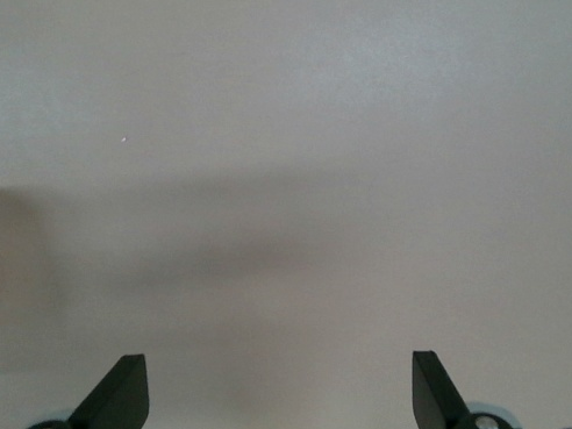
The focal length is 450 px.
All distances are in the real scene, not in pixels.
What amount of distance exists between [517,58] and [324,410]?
52.7 cm

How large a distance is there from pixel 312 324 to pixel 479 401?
259mm

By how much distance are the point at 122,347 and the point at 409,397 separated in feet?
1.322

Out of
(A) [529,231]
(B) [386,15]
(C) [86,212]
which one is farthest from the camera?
(C) [86,212]

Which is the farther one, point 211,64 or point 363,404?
point 363,404

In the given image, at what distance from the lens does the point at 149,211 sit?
0.591m

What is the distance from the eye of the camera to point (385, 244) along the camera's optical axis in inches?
22.74

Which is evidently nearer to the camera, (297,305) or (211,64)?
(211,64)

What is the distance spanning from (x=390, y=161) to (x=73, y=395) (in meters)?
0.548

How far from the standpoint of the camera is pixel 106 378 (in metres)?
0.137

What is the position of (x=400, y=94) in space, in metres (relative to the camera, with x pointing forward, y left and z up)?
(0.534, -0.139, 0.146)

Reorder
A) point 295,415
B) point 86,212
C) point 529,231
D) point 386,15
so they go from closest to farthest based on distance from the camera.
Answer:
point 386,15
point 529,231
point 86,212
point 295,415

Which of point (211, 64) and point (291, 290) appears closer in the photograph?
point (211, 64)

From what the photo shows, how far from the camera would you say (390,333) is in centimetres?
60.4

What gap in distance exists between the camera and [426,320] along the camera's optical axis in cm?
59.7

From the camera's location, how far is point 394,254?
579 mm

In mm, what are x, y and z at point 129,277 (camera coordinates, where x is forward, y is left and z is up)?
(613, 207, -83)

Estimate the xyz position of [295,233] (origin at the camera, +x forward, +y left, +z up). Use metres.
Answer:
(0.583, -0.013, -0.024)

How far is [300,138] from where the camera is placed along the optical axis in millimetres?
555

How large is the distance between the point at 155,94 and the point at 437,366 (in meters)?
0.509

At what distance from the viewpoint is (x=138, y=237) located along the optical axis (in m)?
0.600

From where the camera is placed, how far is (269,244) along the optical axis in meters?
0.589

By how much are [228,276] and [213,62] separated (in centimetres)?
27.3
